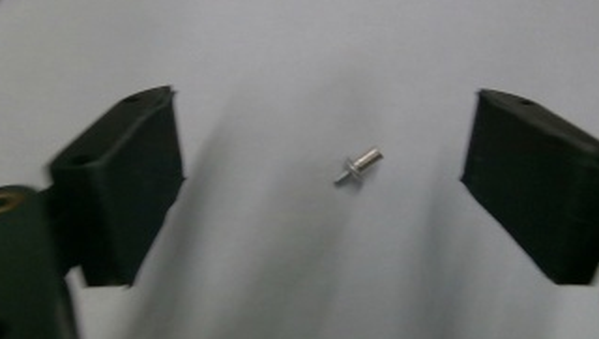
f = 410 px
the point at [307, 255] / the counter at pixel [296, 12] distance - 8 cm
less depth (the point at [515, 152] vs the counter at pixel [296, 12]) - the point at [515, 152]
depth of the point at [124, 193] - 7 cm
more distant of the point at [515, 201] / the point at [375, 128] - the point at [375, 128]
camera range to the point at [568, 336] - 13 cm
